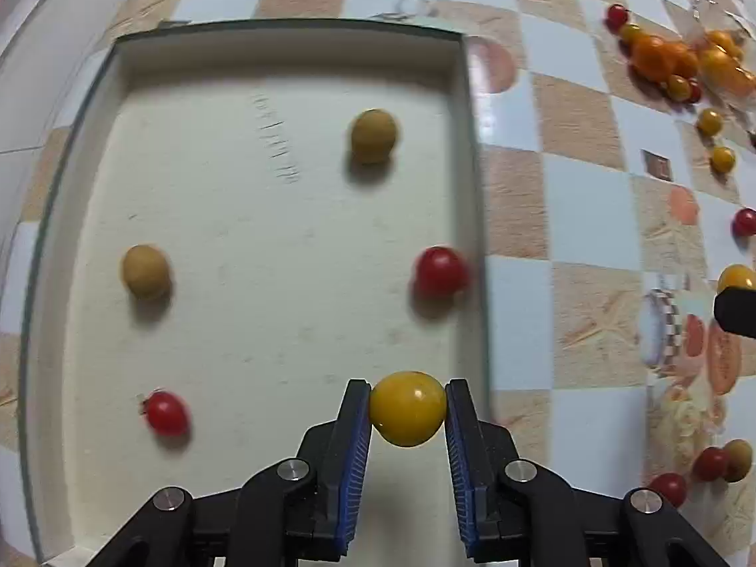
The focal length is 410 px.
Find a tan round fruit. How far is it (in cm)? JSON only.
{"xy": [143, 268], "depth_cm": 14.8}
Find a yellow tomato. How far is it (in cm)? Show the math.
Position in the image: (406, 407)
Opposite edges: (408, 371), (408, 446)
Apparent span = 446 - 371 = 75 px
Physical span: about 2.1 cm
Depth = focal length * physical span / apparent span = 410 * 2.1 / 75 = 11.5 cm
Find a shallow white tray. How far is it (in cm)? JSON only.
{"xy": [210, 139], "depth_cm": 18.9}
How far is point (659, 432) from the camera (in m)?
0.19
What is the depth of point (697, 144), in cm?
24.7
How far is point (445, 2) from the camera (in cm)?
24.3
